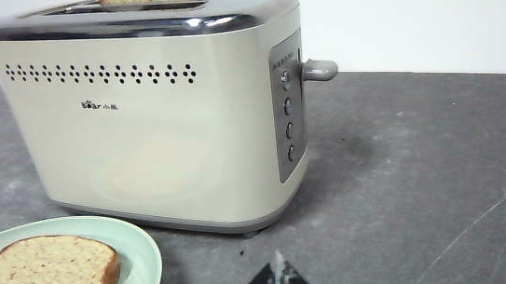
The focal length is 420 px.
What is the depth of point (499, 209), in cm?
36.6
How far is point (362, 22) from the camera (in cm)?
69.9
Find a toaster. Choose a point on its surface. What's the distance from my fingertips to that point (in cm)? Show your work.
Where the fingertips would meet: pixel (278, 273), depth ≈ 13.4 cm
Toaster: pixel (157, 112), depth ≈ 30.2 cm
Forward = object depth - fingertip depth = 30.2 - 13.4 = 16.8 cm
Right of the fingertips ≈ -8.6 cm
Down from the fingertips ≈ -8.3 cm
Straight-line distance = √(forward² + right² + down²) = √(16.8² + (-8.6)² + (-8.3)²) = 20.6 cm
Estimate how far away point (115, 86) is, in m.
0.299
